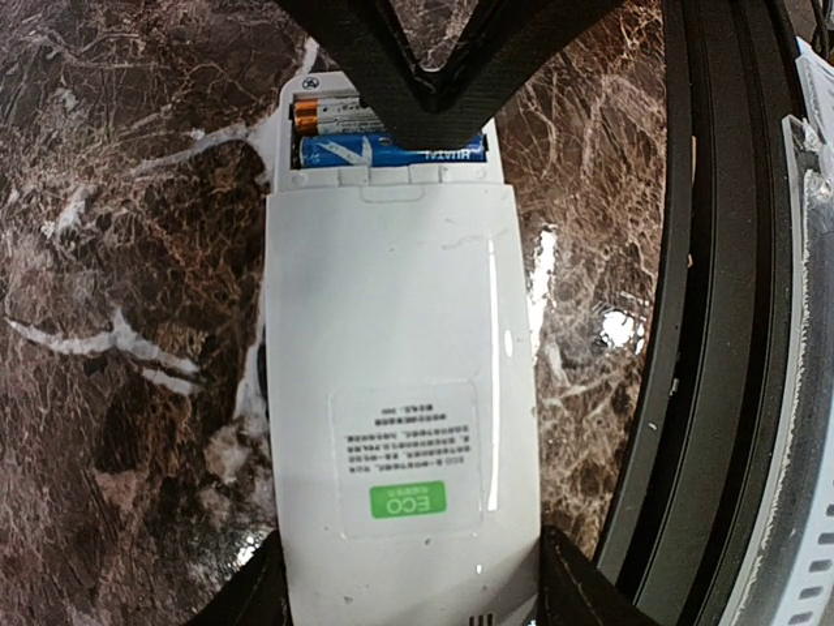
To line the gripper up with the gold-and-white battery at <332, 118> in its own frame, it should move 20 mm to the left and 90 mm up.
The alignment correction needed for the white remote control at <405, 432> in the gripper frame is 2 mm to the left and 32 mm up.
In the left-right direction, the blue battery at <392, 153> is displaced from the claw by 6 mm to the left.
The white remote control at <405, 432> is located 33 mm from the end effector's fingertips.
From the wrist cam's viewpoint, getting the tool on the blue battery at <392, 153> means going up.
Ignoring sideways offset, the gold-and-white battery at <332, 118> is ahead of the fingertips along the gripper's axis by 45 mm.
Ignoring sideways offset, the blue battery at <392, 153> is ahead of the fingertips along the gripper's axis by 39 mm.
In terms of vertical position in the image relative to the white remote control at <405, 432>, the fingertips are further down.
